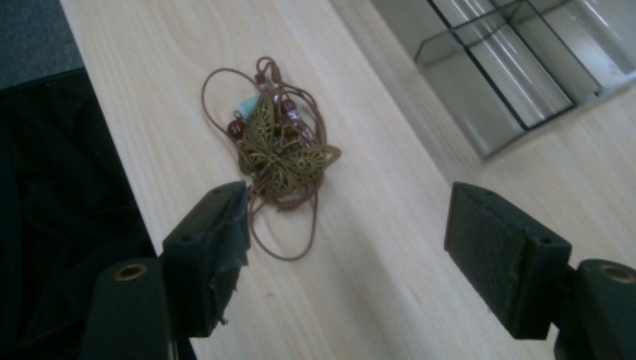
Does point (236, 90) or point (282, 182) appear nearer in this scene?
point (282, 182)

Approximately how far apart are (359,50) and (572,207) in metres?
0.134

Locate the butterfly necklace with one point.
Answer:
(281,150)

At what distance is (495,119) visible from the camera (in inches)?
6.67

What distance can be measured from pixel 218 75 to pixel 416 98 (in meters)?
0.106

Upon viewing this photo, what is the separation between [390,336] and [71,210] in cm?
24.5

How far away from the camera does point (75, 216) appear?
9.59 inches

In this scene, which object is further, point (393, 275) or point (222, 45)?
point (222, 45)

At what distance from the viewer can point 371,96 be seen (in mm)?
172

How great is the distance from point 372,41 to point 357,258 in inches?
4.69

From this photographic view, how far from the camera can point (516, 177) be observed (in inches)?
6.36

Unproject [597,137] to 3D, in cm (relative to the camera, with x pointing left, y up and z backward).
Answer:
(-14.5, 2.2, -16.8)

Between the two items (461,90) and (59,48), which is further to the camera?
(59,48)

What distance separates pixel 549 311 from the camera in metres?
0.069

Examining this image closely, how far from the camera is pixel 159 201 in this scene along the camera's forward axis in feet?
0.508

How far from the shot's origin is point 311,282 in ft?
0.481

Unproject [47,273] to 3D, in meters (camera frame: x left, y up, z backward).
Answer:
(0.189, -0.066, -0.226)

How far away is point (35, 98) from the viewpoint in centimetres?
28.2
